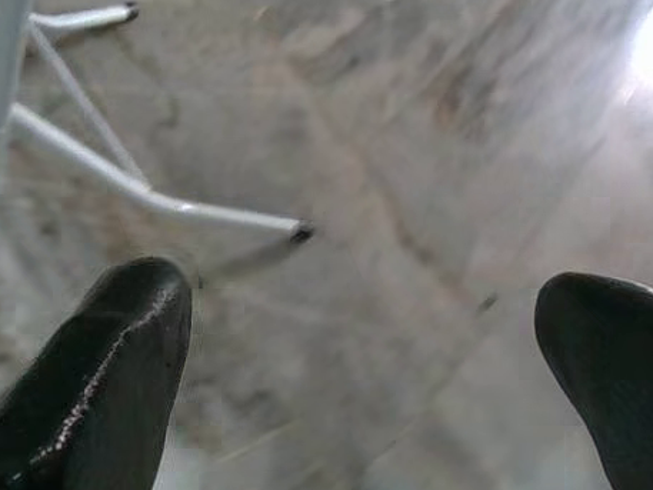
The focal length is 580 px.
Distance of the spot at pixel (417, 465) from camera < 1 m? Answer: Yes.
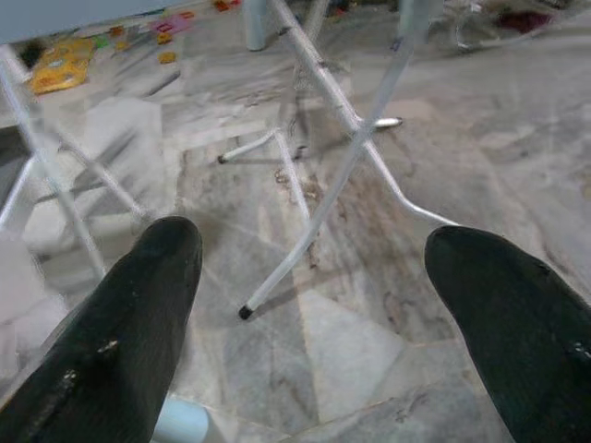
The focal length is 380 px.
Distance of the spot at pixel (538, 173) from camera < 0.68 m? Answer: No.
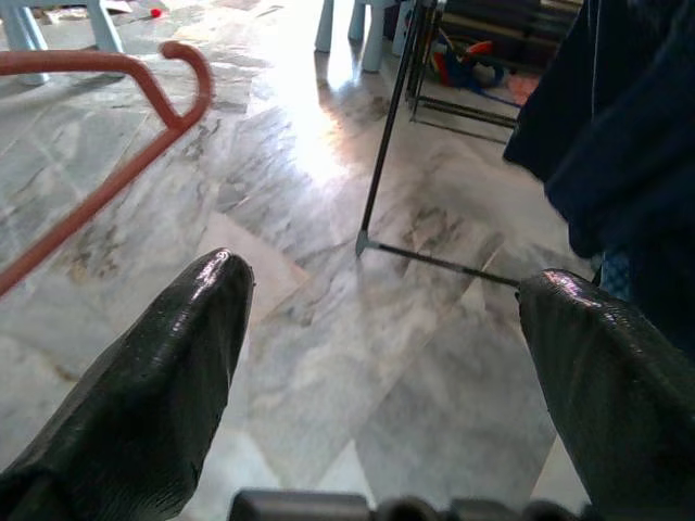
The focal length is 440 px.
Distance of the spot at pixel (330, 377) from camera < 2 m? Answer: Yes.
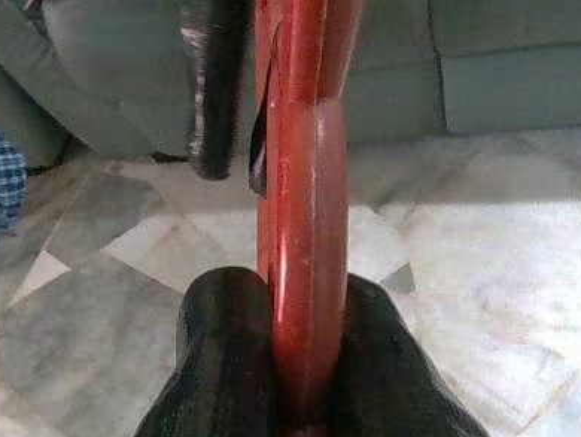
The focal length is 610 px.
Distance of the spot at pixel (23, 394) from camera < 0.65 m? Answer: No.
